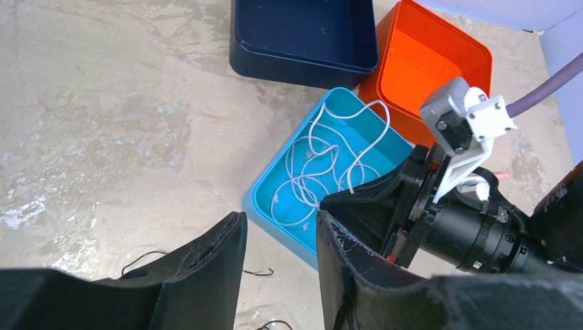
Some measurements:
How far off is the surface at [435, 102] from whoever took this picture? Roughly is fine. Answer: Somewhere near 18 cm.
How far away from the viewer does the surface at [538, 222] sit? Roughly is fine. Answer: Looks like 19 cm.
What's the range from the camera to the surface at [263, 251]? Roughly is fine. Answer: The surface at [263, 251] sits about 34 cm away.
